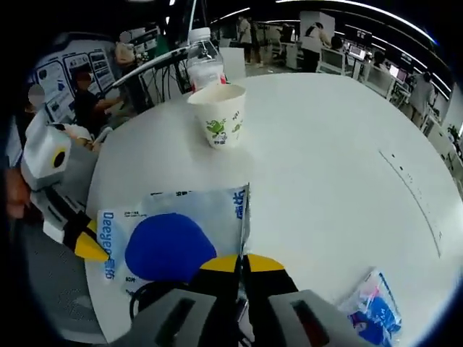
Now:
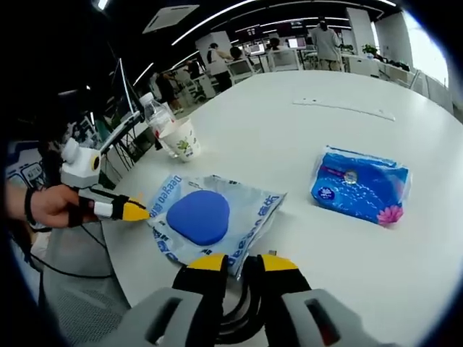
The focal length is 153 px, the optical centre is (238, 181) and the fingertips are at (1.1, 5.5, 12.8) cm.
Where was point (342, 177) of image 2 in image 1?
[355, 324]
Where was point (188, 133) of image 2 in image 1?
[232, 114]
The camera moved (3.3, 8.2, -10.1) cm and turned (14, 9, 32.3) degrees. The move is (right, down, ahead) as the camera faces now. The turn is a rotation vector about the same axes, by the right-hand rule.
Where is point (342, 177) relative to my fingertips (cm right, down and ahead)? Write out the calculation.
In image 1: (355, 324)
Lens distortion: too large to triangulate
Depth ≈ 16.3 cm
Right of the camera ≈ 13.3 cm
Down from the camera ≈ -0.6 cm
Offset = (right, down, depth) - fingertips = (13.3, -0.6, 16.3) - (1.1, 5.5, 12.8) = (12.2, -6.1, 3.5) cm
Between the fingers? no
